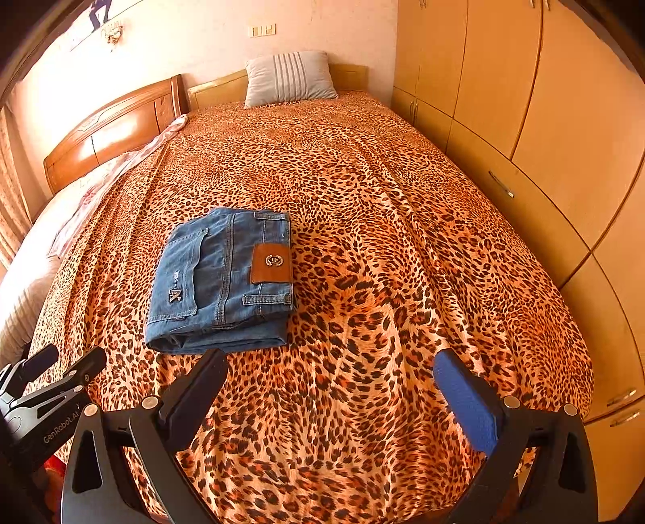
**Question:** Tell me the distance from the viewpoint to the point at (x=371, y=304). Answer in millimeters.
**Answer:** The camera is 315 millimeters from the point at (x=371, y=304).

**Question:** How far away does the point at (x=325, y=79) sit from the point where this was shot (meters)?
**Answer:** Close to 1.033 meters.

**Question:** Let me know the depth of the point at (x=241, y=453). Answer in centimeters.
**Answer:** I'd estimate 20.1 centimeters.

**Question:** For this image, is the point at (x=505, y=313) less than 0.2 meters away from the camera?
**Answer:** No

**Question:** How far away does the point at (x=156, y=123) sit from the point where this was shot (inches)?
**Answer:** Depth: 44.7 inches.

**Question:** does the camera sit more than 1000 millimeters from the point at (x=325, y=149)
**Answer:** No

